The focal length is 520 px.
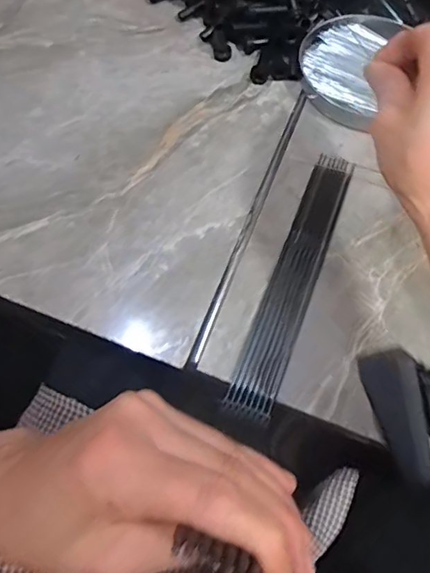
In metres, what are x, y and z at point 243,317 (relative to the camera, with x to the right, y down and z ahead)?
(0.023, 0.024, 0.417)

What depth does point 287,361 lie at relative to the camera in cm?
40.5

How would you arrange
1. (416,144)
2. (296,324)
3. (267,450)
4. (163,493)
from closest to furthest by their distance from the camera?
(163,493)
(416,144)
(296,324)
(267,450)

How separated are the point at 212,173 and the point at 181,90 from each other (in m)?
0.092

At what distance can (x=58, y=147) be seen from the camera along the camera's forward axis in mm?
472

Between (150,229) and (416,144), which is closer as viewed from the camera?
(416,144)

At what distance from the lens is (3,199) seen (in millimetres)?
458

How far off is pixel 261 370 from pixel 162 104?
10.18 inches

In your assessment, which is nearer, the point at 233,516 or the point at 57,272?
the point at 233,516

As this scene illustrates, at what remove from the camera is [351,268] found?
42.2 centimetres

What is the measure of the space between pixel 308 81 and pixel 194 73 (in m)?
0.109

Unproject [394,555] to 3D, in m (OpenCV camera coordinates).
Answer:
(0.162, 0.239, 0.485)

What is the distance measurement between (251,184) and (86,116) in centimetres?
16.8

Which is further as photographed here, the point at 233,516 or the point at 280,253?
the point at 280,253

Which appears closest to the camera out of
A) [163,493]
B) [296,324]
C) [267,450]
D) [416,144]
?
[163,493]

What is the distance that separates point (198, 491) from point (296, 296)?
24.7 centimetres

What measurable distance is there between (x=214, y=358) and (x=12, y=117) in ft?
0.947

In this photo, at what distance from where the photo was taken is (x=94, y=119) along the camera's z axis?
47.6cm

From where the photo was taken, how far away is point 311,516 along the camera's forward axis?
0.534 m

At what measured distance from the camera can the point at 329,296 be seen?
16.48 inches

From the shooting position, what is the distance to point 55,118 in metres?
0.478

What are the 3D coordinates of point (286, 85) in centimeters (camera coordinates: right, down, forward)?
(6.7, -19.2, 47.5)

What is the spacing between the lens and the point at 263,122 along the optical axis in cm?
46.7
